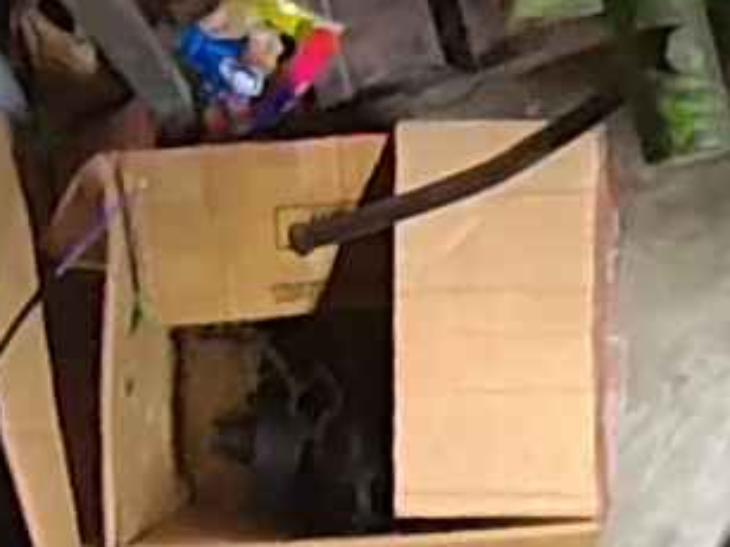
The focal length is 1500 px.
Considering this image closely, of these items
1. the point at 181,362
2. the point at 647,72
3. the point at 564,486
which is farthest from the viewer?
the point at 181,362

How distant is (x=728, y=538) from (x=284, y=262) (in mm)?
484

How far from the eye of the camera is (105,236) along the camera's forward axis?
1070 mm

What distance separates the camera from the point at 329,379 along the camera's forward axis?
1224 millimetres

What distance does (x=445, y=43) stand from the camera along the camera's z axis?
3.959ft

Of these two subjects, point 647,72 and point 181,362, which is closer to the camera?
point 647,72

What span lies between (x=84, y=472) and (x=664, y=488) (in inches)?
20.60

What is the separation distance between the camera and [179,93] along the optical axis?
1.17 metres

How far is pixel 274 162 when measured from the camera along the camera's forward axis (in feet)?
3.58

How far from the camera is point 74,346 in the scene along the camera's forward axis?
113.4 cm

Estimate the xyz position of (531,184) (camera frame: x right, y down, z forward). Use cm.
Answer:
(11.9, -6.4, 107.8)

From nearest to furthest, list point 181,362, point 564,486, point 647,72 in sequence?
point 647,72, point 564,486, point 181,362

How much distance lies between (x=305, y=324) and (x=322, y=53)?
21.6cm

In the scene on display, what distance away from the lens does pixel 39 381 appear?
108.8 centimetres

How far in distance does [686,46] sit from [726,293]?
33.94 inches

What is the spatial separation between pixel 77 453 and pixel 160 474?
0.14m

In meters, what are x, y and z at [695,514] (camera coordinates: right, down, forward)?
(0.293, 0.214, 1.322)

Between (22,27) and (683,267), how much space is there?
63.0 cm

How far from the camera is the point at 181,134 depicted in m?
1.20

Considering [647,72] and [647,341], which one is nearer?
[647,72]

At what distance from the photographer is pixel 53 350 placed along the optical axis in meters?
1.12

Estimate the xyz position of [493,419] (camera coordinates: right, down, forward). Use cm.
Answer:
(9.1, 10.4, 106.1)
